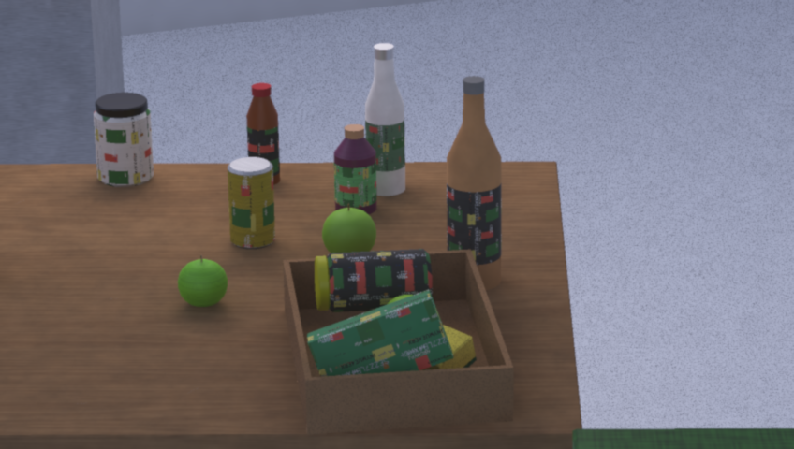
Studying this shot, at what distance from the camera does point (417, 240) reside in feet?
12.473

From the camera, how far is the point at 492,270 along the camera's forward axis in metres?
3.628

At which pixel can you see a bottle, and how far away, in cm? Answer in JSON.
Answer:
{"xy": [263, 128], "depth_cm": 397.4}

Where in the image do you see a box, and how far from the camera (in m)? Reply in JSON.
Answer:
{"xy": [383, 340], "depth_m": 3.234}

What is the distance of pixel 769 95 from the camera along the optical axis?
20.932 feet

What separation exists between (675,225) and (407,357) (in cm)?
245.6

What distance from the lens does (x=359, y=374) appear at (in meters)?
3.217

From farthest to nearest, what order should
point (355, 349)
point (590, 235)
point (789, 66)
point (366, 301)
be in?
point (789, 66) → point (590, 235) → point (366, 301) → point (355, 349)

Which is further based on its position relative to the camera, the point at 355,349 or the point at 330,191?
the point at 330,191

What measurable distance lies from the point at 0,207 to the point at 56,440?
0.785 meters

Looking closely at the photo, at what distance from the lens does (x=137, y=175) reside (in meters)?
4.008

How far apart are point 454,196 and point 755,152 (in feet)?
8.379

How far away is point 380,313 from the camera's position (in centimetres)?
323.6

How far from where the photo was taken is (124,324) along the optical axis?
3.545m

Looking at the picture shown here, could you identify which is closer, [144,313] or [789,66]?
[144,313]

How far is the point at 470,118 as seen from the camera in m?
3.557

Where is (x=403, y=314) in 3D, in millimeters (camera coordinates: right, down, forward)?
(8, 112, 3226)

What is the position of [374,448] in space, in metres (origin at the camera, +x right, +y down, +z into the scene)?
(-0.029, 0.280, 3.237)

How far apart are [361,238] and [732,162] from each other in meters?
2.414
